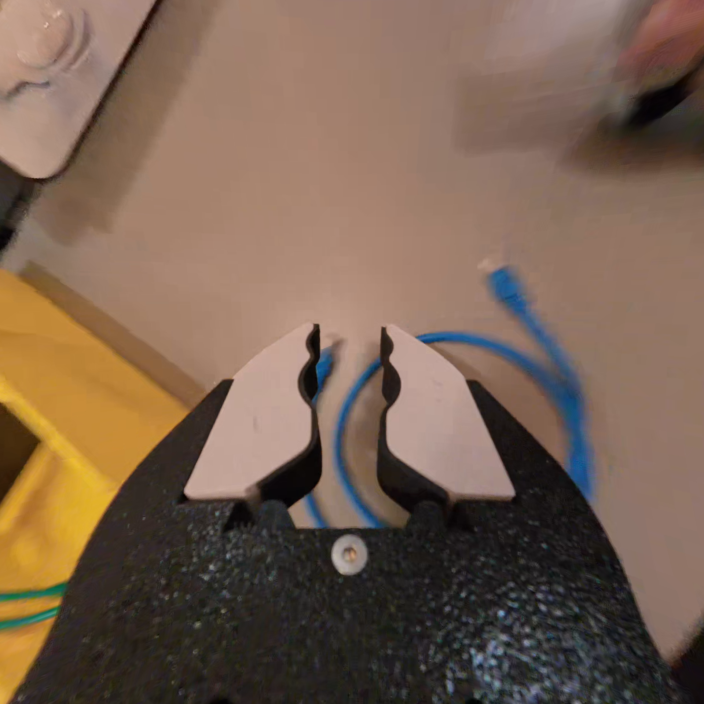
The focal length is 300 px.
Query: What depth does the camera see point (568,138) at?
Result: about 0.190 metres
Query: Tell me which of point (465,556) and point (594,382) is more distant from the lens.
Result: point (594,382)
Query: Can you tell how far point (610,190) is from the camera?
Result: about 0.184 metres
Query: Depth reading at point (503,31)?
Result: about 0.200 metres
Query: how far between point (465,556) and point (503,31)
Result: about 0.305 metres
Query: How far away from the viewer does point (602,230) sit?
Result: about 0.184 metres
